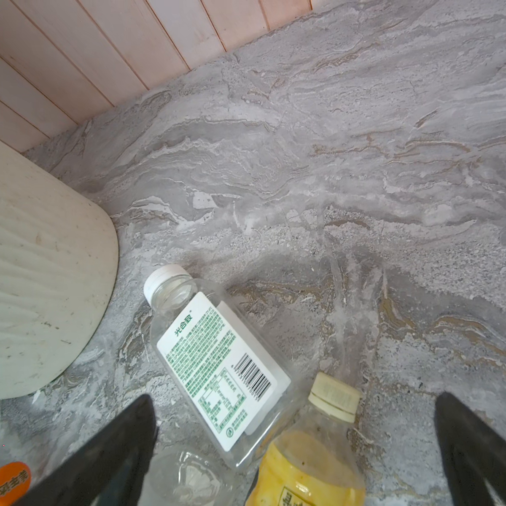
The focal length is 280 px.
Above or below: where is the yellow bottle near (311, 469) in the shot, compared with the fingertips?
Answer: below
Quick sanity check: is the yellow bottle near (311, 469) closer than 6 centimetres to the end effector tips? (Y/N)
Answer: N
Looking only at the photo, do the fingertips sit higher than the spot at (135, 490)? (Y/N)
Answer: Y
